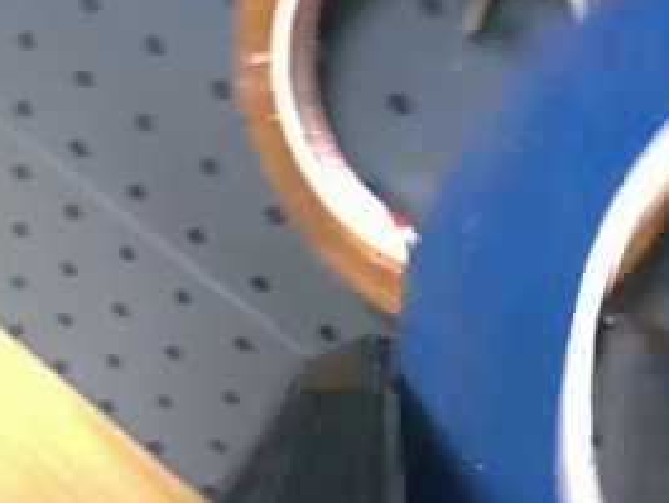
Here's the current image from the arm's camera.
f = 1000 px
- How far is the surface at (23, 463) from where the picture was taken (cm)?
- 33.9 cm
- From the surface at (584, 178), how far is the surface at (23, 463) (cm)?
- 28.4 cm
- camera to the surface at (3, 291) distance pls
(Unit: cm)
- 36.4 cm
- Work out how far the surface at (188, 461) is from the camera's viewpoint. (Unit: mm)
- 330 mm
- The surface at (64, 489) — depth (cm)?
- 33.4 cm
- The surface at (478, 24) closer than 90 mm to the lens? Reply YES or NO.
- NO
